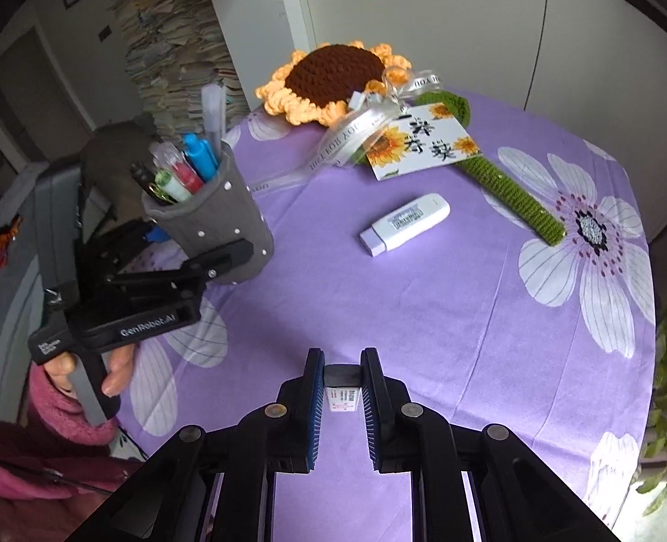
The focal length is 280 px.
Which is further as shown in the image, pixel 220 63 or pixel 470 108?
pixel 220 63

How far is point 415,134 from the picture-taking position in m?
0.250

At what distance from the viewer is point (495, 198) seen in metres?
0.235

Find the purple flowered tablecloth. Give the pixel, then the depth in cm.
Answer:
(436,318), 19.0 cm

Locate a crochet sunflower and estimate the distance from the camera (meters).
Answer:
(334,77), 0.279 meters

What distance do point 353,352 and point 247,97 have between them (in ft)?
2.807

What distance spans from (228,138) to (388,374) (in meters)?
0.359

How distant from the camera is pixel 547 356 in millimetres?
159

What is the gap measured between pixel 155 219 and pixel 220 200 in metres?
0.044

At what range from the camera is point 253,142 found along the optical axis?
33.2cm

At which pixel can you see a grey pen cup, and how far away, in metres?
(215, 220), 0.165 metres

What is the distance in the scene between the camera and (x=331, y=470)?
0.489 feet

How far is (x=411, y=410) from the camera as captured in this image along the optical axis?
0.072m

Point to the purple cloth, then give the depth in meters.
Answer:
(390, 300), 0.202 meters

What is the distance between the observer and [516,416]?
5.68 inches

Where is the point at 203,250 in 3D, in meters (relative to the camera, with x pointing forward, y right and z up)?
(0.179, -0.089, 0.014)

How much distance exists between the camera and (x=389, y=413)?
2.93 inches

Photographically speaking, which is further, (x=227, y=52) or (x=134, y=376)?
(x=227, y=52)

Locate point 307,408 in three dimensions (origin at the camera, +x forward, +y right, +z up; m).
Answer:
(0.077, -0.008, -0.041)

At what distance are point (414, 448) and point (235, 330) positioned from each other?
0.175 meters

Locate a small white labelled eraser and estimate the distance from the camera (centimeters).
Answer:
[341, 394], 12.1 centimeters
